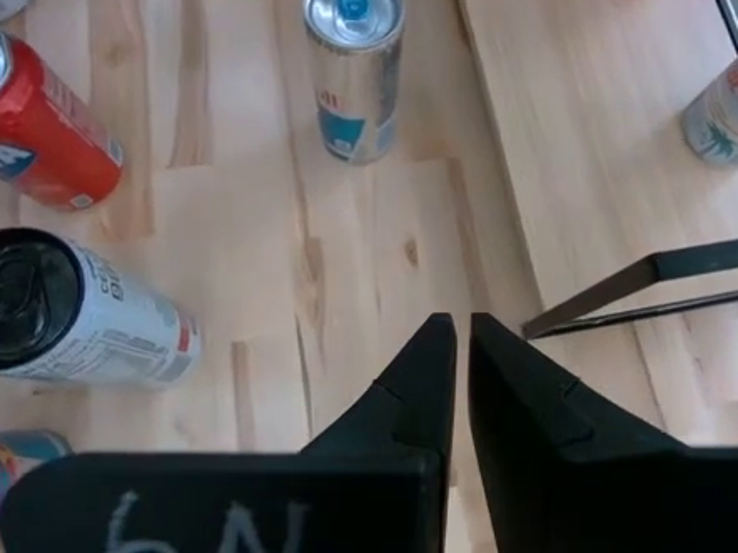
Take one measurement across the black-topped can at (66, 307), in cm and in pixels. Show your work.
Real size ≈ 5.8 cm
Edge pixels: (54, 383), (77, 244)
Size in the image = √((77 − 54)² + (383 − 244)²) = 141 px
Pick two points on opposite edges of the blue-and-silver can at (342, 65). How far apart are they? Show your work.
Real size ≈ 4.8 cm
Edge pixels: (309, 65), (398, 65)
Size in the image = 398 − 309 = 89 px
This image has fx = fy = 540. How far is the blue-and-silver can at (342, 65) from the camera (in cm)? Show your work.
Distance = focal length × real size ÷ size in the image = 540 × 4.8 ÷ 89 = 29.1 cm
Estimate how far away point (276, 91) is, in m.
0.41
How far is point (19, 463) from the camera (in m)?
0.27
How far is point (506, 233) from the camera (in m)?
0.39
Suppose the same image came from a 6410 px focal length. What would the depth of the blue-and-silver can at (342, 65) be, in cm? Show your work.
Distance = focal length × real size ÷ size in the image = 6410 × 4.8 ÷ 89 = 345.7 cm
